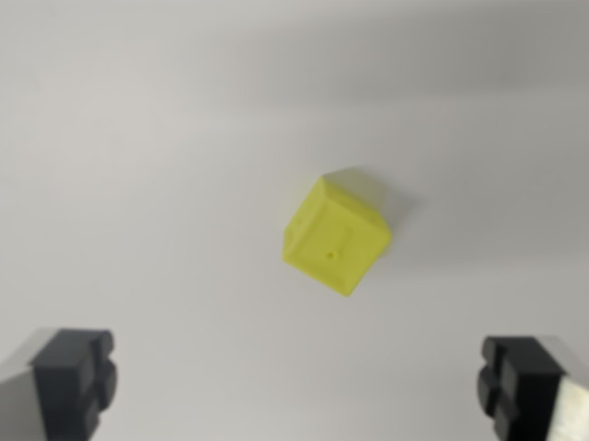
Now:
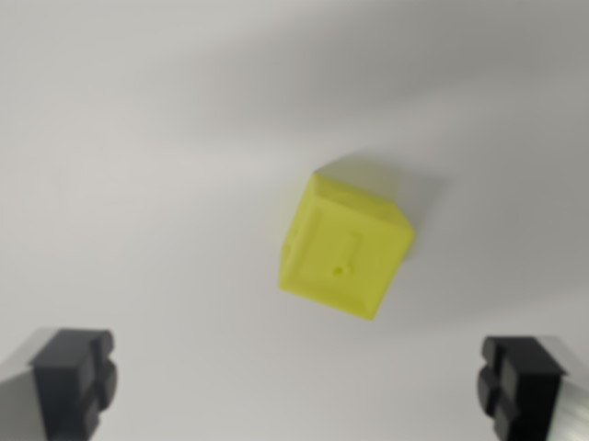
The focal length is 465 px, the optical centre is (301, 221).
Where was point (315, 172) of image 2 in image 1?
[322, 176]
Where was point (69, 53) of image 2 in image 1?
[145, 47]
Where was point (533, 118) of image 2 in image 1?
[495, 164]
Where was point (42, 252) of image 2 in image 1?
[88, 202]
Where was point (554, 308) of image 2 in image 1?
[486, 313]
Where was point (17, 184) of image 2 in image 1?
[79, 143]
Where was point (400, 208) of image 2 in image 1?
[383, 215]
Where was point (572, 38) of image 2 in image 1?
[535, 109]
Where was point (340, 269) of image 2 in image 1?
[331, 254]
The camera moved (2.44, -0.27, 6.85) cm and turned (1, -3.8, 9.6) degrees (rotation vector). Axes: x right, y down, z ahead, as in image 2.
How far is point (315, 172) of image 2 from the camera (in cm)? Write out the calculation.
Same point in image 1: (322, 176)
Lens distortion: small
Corrected for the turn = (322, 176) rotated by (-1, 3.8, -9.6) degrees = (346, 178)
Parallax in x = 346 - 315 = 31 px
Pixels from centre = 346 - 301 = 45 px
Depth = (focal length * move right - pixels from centre * move ahead) / parallax = (465 * 2.44 - 45 * 6.85) / 31 = (1134.6 - 308.25) / 31 = 826.35 / 31 = 26.7 cm
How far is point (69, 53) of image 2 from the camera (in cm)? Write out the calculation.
Same point in image 1: (145, 47)
Lens distortion: small
Corrected for the turn = (145, 47) rotated by (-1, 3.8, -9.6) degrees = (154, 85)
Parallax in x = 154 - 69 = 85 px
Pixels from centre = 154 - 301 = -147 px
Depth = (focal length * move right - pixels from centre * move ahead) / parallax = (465 * 2.44 - (-147) * 6.85) / 85 = (1134.6 - (-1006.95)) / 85 = 2141.55 / 85 = 25.2 cm
